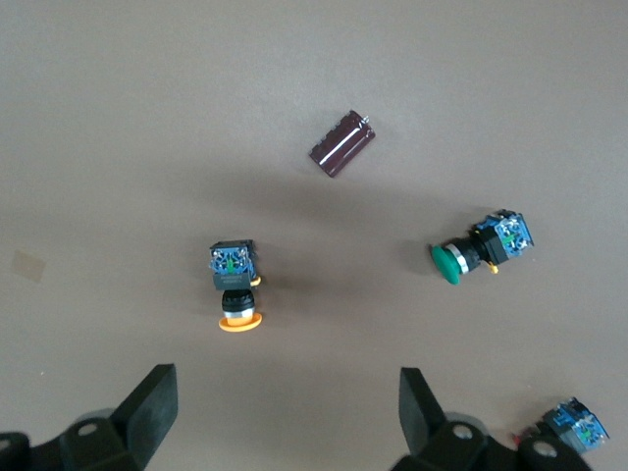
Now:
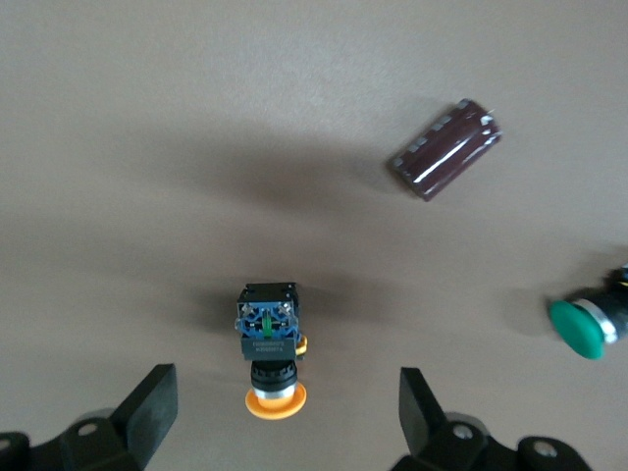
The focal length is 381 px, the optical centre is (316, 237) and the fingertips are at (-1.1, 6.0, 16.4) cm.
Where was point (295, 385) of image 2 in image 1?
[253, 310]
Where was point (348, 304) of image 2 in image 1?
[290, 255]
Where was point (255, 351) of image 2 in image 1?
[223, 283]
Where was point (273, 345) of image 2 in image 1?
[234, 278]
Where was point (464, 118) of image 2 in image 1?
[349, 122]
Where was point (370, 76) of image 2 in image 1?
[292, 97]
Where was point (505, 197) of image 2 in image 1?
[390, 175]
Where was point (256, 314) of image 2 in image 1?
[222, 257]
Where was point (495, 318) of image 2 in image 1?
[394, 262]
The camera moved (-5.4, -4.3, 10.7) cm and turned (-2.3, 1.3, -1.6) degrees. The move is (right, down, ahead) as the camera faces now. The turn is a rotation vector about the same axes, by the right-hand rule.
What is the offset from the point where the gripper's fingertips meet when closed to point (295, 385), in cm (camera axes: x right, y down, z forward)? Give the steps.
In image 1: (253, 310)
Lens distortion: small
Without the rotation = (253, 310) rotated by (2.3, -1.3, 1.6) degrees = (243, 293)
Parallax in y = 293 - 385 = -92 px
Pixels from centre = 293 - 237 = 56 px
Depth = (focal length * move down - pixels from centre * move ahead) / parallax = (381 * (-4.3) - 56 * 10.7) / (-92) = (-1638.3 - 599.2) / (-92) = -2237.5 / (-92) = 24.3 cm
Right of the camera = (x - centre x) * depth / focal length = (295 - 316) * 24.3 / 381 = -1.3 cm
Down from the camera = (y - centre y) * depth / focal length = (385 - 237) * 24.3 / 381 = 9.4 cm
From the fingertips = (right, down, depth) - fingertips = (-1.3, 9.4, 24.3) - (-1.1, 6.0, 16.4) = (-0.2, 3.4, 7.9) cm
Is that point where the fingertips would close? no
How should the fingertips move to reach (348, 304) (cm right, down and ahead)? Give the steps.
In image 1: (290, 255)
Lens distortion: small
Without the rotation = (290, 255) rotated by (2.3, -1.3, 1.6) degrees = (281, 239)
Parallax in x = 281 - 348 = -67 px
Pixels from centre = 281 - 316 = -35 px
Depth = (focal length * move right - pixels from centre * move ahead) / parallax = (381 * (-5.4) - (-35) * 10.7) / (-67) = (-2057.4 - (-374.5)) / (-67) = -1682.9 / (-67) = 25.1 cm
Right of the camera = (x - centre x) * depth / focal length = (348 - 316) * 25.1 / 381 = 2.1 cm
Down from the camera = (y - centre y) * depth / focal length = (304 - 237) * 25.1 / 381 = 4.4 cm
From the fingertips = (right, down, depth) - fingertips = (2.1, 4.4, 25.1) - (-1.1, 6.0, 16.4) = (3.2, -1.6, 8.7) cm
Is that point where the fingertips would close? no
